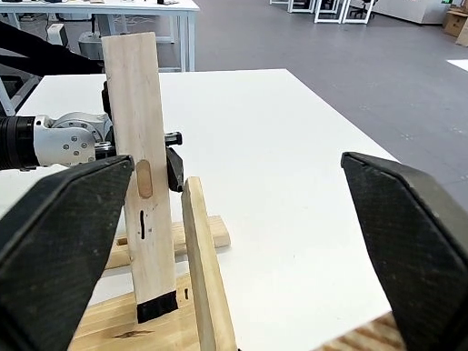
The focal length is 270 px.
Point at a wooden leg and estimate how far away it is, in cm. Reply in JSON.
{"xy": [131, 59], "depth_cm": 19.8}
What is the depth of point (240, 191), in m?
0.42
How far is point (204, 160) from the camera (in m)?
0.48
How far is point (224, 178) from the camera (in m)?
0.44
